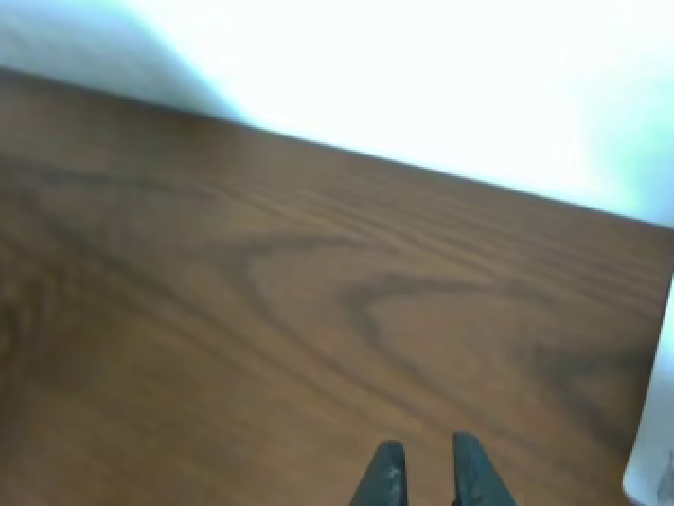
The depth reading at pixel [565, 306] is 0.303 m.
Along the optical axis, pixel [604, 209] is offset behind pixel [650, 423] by 0.123 m.
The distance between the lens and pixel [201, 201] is 0.417 m.
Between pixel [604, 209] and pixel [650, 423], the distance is 0.154 m.
